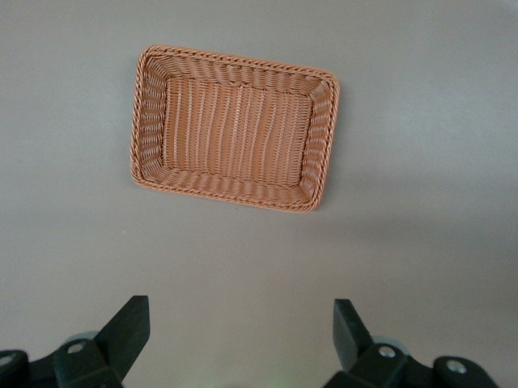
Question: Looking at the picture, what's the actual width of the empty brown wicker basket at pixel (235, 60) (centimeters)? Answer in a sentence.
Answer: Width-wise, the empty brown wicker basket at pixel (235, 60) comes in at 24.5 centimeters.

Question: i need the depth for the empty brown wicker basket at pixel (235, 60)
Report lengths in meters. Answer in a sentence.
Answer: The z-distance from the camera to the empty brown wicker basket at pixel (235, 60) is 0.520 meters.

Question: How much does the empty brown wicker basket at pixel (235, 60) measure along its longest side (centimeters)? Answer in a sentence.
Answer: The longest side of the empty brown wicker basket at pixel (235, 60) is approximately 34.6 centimeters.

